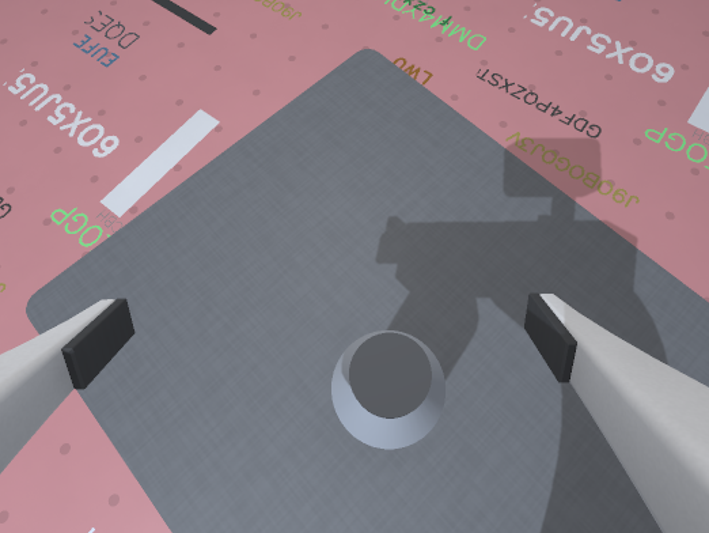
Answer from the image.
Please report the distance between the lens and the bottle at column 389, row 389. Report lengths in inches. 6.2 in.
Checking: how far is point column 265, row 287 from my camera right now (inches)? 13.9 in.
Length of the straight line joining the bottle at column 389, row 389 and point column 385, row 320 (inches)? 7.2 in.
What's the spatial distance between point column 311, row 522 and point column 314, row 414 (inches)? 2.7 in.
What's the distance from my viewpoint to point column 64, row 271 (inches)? 14.6 in.
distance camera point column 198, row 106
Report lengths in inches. 16.7 in.
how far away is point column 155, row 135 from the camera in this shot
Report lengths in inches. 16.4 in.
